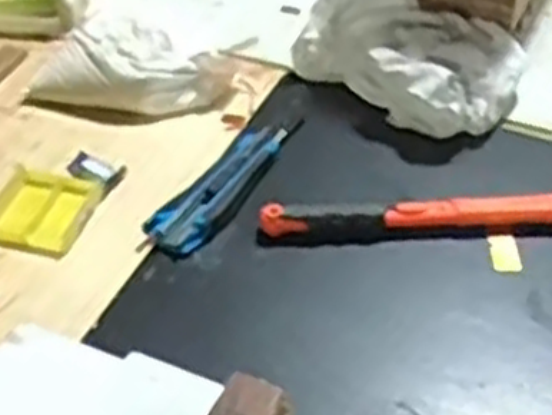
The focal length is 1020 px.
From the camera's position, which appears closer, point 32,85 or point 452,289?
point 452,289

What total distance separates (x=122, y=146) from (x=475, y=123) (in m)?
0.268

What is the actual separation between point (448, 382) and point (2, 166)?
37.0cm

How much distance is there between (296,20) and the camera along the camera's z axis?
2.892 ft

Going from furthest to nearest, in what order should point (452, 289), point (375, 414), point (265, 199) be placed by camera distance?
point (265, 199), point (452, 289), point (375, 414)

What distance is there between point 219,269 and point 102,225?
0.092 m

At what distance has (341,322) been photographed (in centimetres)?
64.1

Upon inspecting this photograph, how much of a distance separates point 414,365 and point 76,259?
9.55 inches

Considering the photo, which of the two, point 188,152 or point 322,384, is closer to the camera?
point 322,384

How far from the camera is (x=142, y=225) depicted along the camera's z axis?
0.718 meters

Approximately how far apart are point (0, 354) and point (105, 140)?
21.2 centimetres

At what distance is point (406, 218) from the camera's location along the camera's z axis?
0.709m

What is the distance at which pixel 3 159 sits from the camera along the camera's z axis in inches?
30.76

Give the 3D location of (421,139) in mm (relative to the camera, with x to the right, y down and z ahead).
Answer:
(112, -53, 782)

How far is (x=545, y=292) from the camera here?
2.226ft

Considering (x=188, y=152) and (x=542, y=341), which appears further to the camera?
(x=188, y=152)

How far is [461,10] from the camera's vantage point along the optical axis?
0.846 meters

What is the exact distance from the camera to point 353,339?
636 millimetres

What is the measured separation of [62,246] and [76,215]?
0.030 m

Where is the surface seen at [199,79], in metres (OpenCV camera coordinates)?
(-0.060, -0.101, 0.812)

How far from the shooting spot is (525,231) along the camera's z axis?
70.0cm

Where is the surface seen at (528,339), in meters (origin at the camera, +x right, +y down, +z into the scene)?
(0.164, 0.086, 0.654)

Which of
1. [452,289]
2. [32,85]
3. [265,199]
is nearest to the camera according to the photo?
[452,289]
